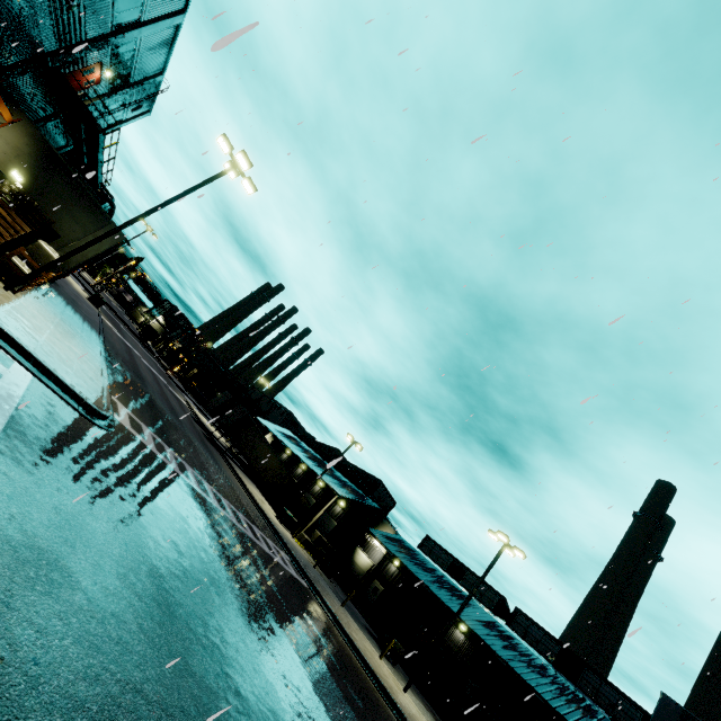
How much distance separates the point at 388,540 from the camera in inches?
1506

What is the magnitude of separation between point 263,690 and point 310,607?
10850 mm

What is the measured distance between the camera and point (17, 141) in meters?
17.4

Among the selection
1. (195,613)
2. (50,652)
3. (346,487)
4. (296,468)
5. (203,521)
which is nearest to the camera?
(50,652)

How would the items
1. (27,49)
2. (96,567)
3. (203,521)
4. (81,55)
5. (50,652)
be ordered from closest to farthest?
(50,652)
(96,567)
(203,521)
(27,49)
(81,55)

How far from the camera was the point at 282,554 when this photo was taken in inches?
841

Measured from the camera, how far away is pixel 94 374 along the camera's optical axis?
14.1m

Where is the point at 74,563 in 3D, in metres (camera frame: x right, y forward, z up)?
(-4.17, 5.27, -2.97)

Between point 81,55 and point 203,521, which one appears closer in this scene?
point 203,521

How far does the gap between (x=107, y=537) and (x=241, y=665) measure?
12.0 ft

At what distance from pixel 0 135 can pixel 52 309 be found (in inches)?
336

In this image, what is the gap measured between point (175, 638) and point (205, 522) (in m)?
7.31

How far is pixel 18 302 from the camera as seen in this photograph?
12.7 m

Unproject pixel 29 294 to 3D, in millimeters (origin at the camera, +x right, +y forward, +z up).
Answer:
(-13980, 15242, 2786)

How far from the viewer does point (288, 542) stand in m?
26.0

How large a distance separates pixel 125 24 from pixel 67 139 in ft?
48.7

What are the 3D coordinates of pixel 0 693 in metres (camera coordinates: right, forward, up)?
(-3.16, 3.16, -2.92)

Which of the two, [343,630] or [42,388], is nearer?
[42,388]

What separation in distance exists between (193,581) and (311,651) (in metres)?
6.14

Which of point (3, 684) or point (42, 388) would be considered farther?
point (42, 388)

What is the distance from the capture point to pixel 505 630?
102 ft

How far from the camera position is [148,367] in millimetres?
40594

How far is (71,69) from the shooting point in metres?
19.7
